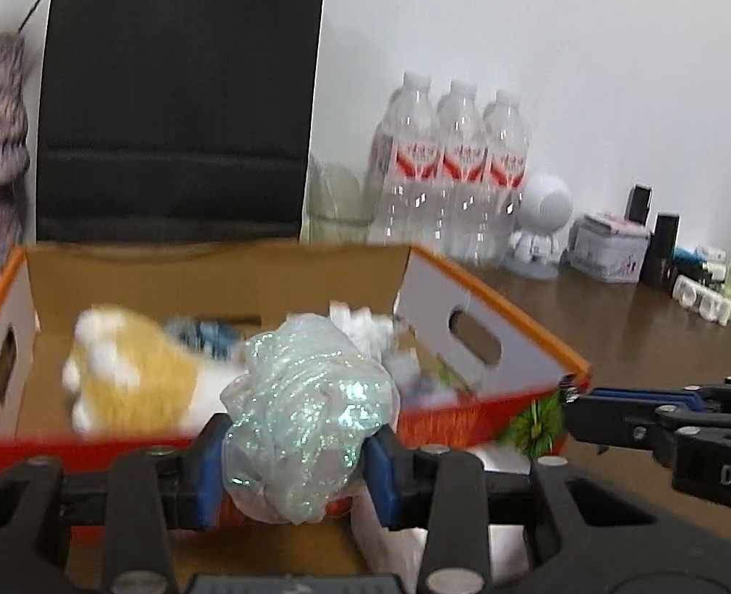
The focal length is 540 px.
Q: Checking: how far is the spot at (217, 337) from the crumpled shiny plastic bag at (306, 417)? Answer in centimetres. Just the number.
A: 25.3
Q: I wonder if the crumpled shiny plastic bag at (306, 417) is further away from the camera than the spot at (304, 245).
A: No.
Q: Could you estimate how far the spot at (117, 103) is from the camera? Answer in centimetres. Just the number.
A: 42.0
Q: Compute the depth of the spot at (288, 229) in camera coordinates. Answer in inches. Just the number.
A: 20.1
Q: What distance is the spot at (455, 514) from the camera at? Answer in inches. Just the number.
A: 3.2
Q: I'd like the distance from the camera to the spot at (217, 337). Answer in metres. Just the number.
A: 0.369
